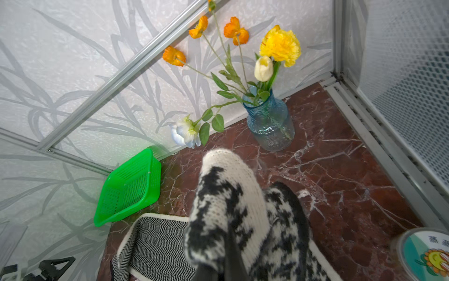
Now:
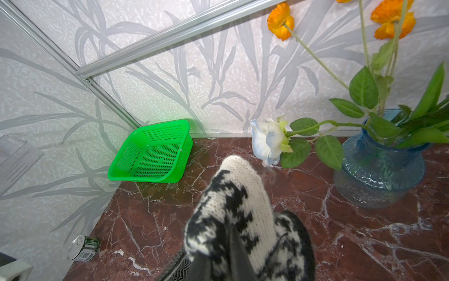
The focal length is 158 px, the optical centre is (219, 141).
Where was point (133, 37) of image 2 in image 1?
[78, 101]
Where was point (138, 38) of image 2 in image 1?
[82, 101]
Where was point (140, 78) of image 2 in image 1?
[96, 130]
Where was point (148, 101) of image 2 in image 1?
[110, 146]
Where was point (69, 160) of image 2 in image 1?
[53, 226]
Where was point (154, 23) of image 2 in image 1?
[91, 86]
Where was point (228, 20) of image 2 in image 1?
[142, 66]
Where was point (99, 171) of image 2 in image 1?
[86, 225]
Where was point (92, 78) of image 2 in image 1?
[53, 147]
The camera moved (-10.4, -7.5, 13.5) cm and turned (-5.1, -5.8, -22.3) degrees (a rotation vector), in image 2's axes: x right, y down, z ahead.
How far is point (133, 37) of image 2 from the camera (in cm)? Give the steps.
In image 1: (78, 101)
Lens distortion: small, but non-square pixels can throw off triangulation
Depth ~ 46.6 cm
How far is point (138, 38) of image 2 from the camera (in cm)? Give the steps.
In image 1: (82, 101)
Lens distortion: small, but non-square pixels can throw off triangulation
Depth ~ 46.4 cm
